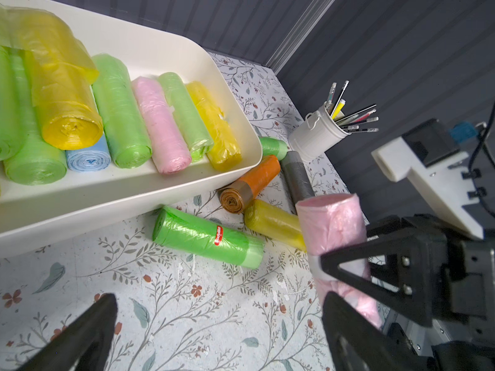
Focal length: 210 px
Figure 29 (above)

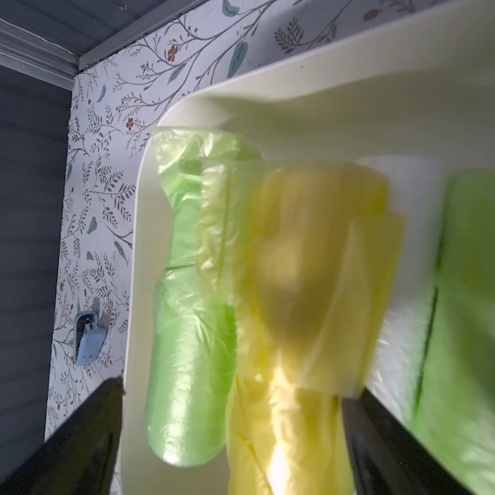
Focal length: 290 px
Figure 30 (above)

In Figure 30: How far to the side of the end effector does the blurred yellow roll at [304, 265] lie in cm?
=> 2.2 to the right
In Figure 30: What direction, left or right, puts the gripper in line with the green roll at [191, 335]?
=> left
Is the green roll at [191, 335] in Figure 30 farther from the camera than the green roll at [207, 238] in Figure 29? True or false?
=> False.
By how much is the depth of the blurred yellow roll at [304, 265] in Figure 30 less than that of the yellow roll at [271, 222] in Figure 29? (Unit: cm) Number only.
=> 22.8
